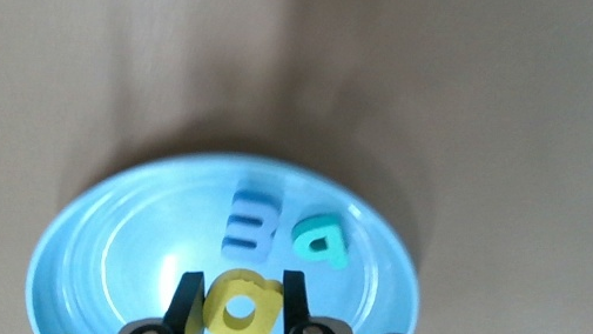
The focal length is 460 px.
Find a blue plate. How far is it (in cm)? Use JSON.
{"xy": [110, 260], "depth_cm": 23.3}
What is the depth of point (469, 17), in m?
0.186
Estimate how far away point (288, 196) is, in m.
0.216
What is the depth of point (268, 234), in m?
0.220
